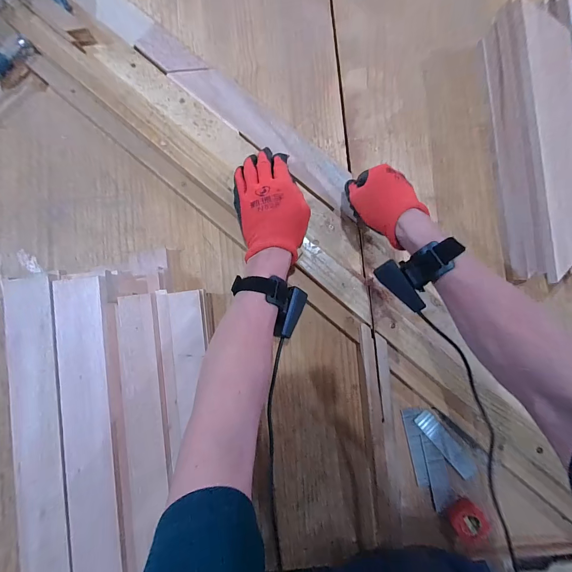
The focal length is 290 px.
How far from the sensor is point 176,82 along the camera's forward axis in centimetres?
47.4

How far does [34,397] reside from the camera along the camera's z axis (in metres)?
0.366

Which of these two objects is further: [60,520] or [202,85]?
[202,85]

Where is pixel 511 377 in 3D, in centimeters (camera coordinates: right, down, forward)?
(21.6, 8.8, 27.8)

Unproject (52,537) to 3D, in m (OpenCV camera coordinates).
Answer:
(-0.287, 0.310, 0.357)

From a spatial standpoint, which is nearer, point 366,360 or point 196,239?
point 366,360

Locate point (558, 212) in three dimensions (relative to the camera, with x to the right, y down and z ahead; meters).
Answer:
(0.350, -0.094, 0.372)

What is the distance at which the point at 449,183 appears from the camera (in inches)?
18.65

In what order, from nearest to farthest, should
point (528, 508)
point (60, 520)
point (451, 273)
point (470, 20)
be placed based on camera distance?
point (451, 273)
point (60, 520)
point (528, 508)
point (470, 20)

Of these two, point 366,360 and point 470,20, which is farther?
point 470,20

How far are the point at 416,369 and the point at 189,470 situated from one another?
329 millimetres

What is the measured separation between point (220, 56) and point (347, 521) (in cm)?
77.3

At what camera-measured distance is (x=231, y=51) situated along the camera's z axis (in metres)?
0.496

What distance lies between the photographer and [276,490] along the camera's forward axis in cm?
44.2

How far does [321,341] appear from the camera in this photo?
1.506 ft

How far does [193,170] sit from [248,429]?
0.360 m

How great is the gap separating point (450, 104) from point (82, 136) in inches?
24.12

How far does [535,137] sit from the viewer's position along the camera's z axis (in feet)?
1.284

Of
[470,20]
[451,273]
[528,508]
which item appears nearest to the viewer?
[451,273]

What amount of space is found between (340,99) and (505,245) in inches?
14.00

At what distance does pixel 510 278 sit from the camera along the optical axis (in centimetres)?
45.1

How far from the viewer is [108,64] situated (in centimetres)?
47.1

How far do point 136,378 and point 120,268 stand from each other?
0.177 m
